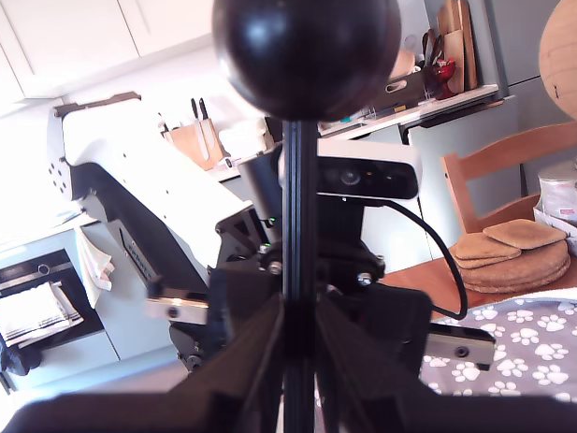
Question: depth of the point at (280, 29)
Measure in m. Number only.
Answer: 0.097

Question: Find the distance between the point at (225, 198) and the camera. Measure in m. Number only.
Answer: 0.374

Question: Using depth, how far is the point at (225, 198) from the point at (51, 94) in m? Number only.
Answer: 2.452

